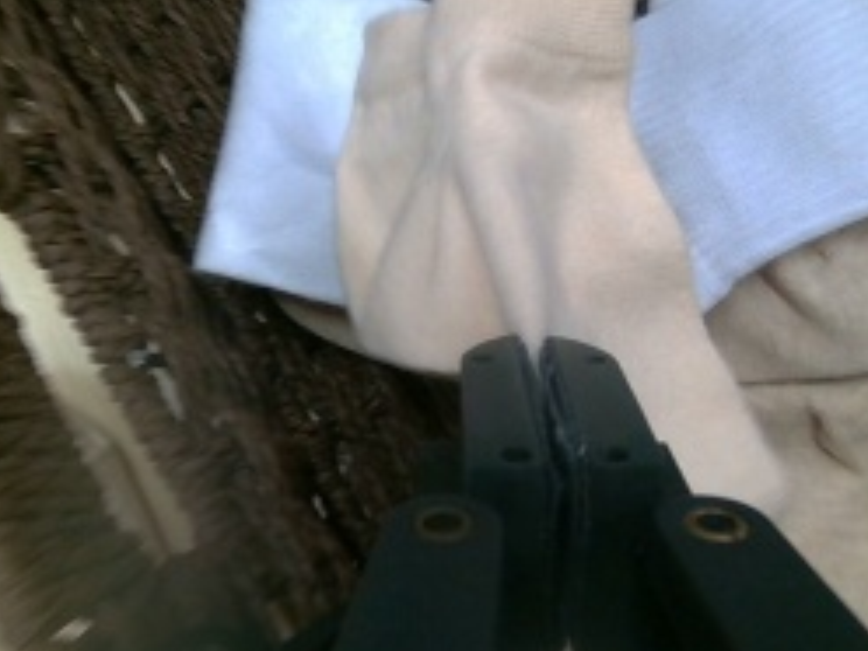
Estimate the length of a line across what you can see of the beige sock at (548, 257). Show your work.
True span ≈ 6.7 cm
Edges: (351, 315), (677, 221)
Span in the image = √((677 − 351)² + (315 − 221)²) = 339 px
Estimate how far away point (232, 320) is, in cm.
19.8
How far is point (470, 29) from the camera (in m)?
0.144
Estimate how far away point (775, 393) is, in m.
0.161
